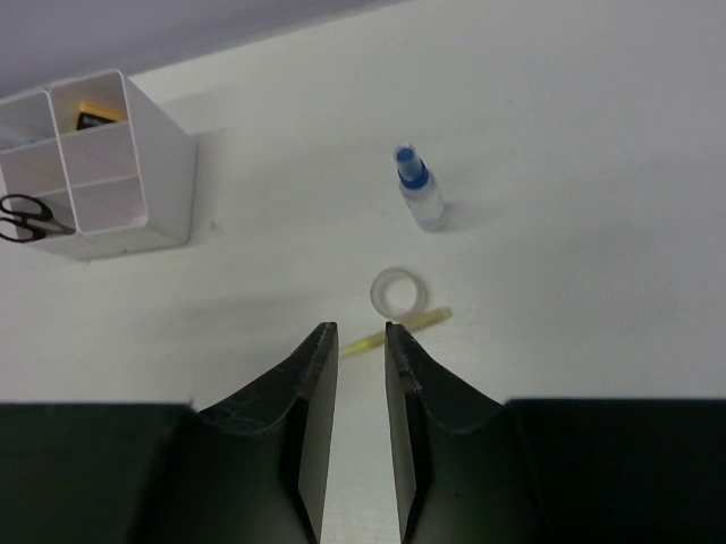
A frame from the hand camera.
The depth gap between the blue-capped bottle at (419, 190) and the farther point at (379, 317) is 7.6 centimetres.
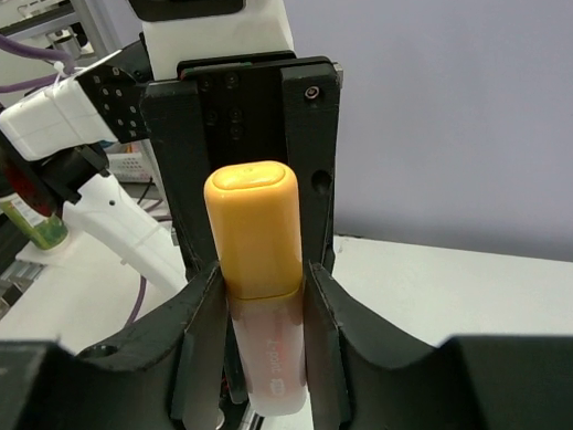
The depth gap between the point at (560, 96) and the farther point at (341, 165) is 17.0 centimetres.
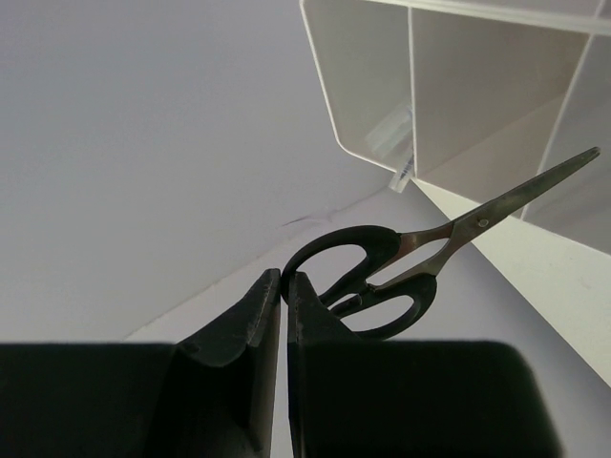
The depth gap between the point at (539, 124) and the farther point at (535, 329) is 21.4 centimetres.
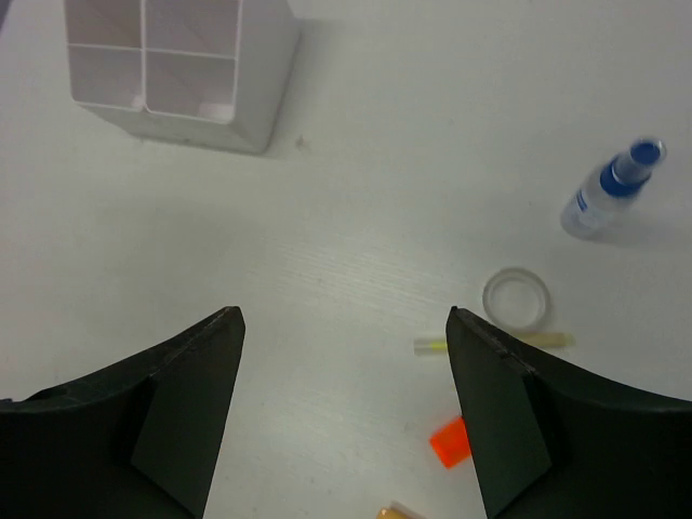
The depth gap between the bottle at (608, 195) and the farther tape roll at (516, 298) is 8.5 centimetres.
